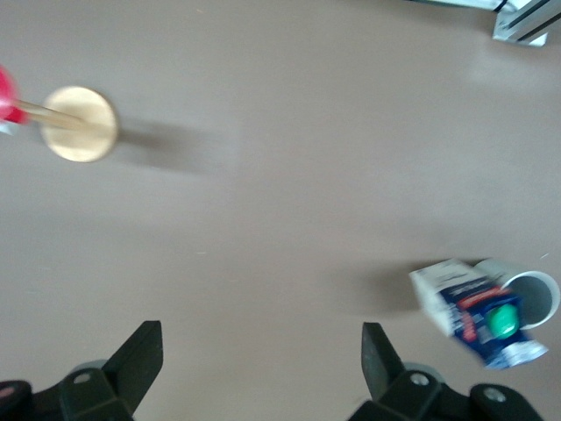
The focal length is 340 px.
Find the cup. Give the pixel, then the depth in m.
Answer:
(529, 295), 0.524 m

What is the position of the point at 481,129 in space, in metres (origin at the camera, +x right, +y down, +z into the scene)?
(0.326, -0.139, 0.553)

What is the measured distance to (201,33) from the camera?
21.82 inches

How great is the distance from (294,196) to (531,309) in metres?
0.401

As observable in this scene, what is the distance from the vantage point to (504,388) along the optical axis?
9.6cm

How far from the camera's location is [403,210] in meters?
0.571

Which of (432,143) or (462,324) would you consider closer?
(462,324)

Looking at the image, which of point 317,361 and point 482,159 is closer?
point 482,159

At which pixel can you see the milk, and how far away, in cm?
(468, 307), 40.7 cm

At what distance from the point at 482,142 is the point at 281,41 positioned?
1.209ft

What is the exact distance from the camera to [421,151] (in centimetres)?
56.0

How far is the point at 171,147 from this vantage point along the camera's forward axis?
0.575 meters

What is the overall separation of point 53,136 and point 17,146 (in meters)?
0.073

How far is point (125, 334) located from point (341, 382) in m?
0.399

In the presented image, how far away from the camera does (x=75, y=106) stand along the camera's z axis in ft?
1.847

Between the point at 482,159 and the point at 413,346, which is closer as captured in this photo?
the point at 482,159

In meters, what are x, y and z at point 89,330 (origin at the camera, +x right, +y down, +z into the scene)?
(-0.352, 0.211, 0.614)

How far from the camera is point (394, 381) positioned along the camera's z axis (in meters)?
0.107

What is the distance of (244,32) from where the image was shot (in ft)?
1.810
